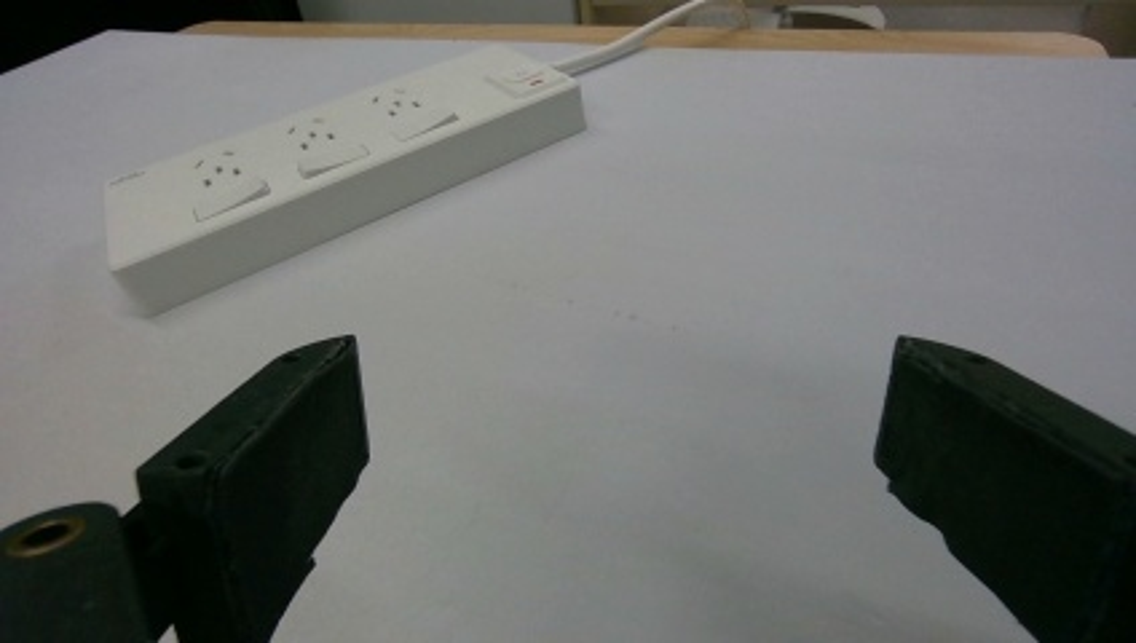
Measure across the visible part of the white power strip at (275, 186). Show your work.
Actual size ≈ 20.5 cm
Edges: (109, 258), (549, 68)
Size in pixels = √((549 − 109)² + (258 − 68)²) = 479 px
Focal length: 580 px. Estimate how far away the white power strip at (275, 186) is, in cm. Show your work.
Distance = focal length × actual size / size in pixels = 580 × 20.5 / 479 = 24.8 cm
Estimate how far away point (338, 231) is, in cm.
25.1
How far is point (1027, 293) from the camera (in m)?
0.179
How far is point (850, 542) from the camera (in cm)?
13.1
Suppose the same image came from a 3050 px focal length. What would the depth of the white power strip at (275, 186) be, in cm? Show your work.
Distance = focal length × actual size / size in pixels = 3050 × 20.5 / 479 = 130.5 cm
